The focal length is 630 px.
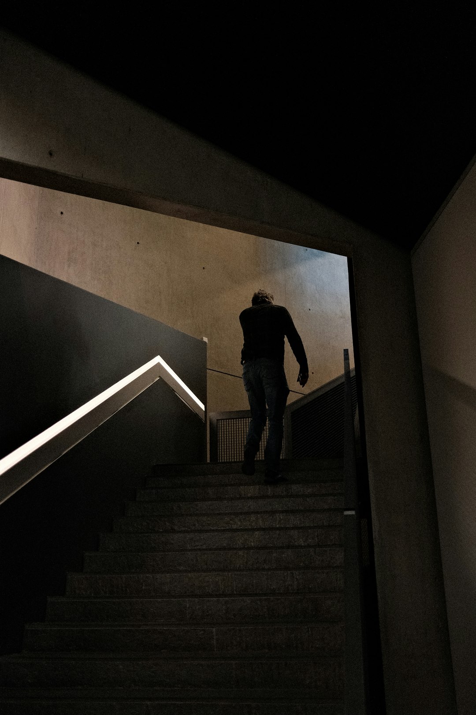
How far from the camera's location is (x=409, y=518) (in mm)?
2924

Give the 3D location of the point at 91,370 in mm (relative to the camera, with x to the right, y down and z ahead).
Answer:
(-1025, 88, 4441)

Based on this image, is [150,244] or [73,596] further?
[150,244]

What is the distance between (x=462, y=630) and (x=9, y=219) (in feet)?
14.6

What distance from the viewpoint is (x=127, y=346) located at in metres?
4.98

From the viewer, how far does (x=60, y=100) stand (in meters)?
2.67

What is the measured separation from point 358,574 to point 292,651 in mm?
1225

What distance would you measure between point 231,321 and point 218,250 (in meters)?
0.93

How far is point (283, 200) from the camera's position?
3.15 m

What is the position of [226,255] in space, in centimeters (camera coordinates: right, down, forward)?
(-15, -130, 809)

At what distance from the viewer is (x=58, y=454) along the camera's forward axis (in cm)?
374

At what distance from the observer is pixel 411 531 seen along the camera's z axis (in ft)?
9.53

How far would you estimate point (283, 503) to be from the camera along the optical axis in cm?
414

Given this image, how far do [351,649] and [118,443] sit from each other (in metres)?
3.30

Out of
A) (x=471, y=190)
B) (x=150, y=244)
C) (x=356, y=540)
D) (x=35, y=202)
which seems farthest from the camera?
(x=150, y=244)

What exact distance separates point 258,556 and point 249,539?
0.20 metres

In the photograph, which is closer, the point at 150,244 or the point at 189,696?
the point at 189,696

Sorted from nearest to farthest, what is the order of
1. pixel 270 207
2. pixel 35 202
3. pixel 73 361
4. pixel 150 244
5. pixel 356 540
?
pixel 356 540 → pixel 270 207 → pixel 73 361 → pixel 35 202 → pixel 150 244

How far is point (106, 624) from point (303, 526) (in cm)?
129

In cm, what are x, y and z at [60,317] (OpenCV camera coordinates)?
(-116, -26, 415)

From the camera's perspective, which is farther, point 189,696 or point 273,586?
point 273,586

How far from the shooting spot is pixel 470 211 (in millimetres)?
2574

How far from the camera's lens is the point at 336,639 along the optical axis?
290cm
